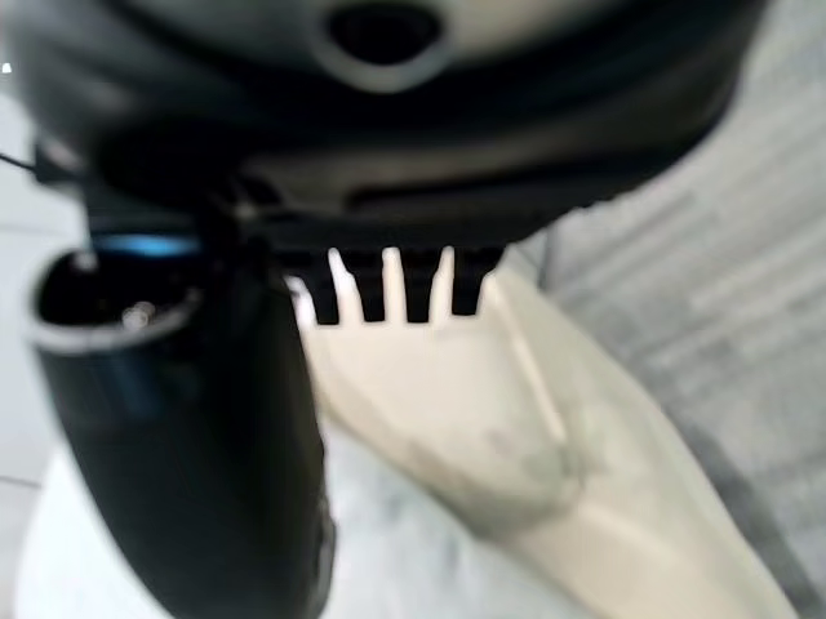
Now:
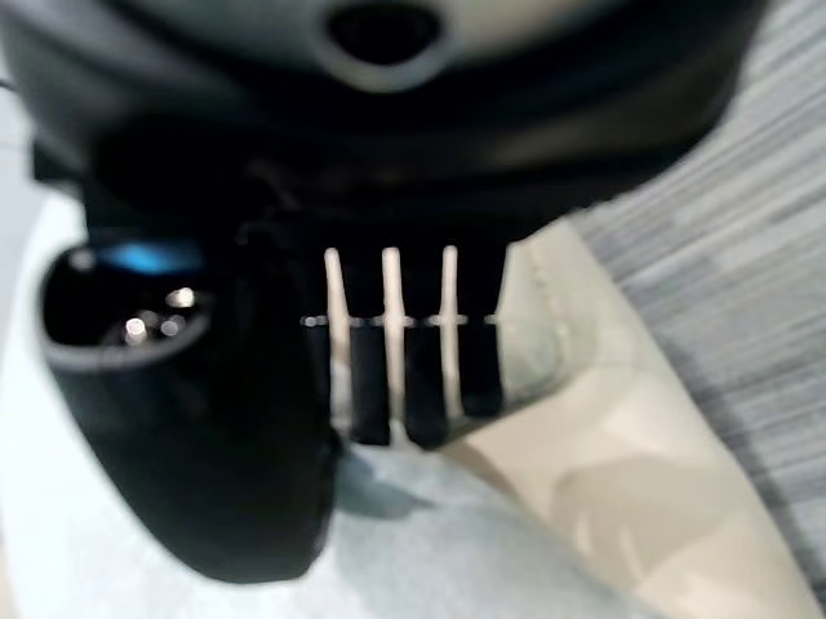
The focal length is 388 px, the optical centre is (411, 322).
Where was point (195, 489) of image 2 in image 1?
on the gripper
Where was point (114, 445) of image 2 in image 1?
on the gripper
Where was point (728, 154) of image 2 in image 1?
[737, 237]
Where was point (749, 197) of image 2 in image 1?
[762, 281]
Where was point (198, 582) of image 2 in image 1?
out of view
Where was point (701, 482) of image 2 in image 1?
[720, 608]
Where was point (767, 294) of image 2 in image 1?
[789, 379]
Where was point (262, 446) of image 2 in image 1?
on the gripper
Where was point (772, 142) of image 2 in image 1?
[780, 227]
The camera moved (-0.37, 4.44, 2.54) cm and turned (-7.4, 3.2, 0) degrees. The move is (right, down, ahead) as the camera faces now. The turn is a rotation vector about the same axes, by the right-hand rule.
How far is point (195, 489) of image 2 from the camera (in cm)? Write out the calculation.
Match in image 1: it moves with the camera, so can't triangulate
Estimated depth ≈ 7.6 cm
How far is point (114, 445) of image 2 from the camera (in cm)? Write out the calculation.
Match in image 1: it moves with the camera, so can't triangulate
Estimated depth ≈ 6.7 cm
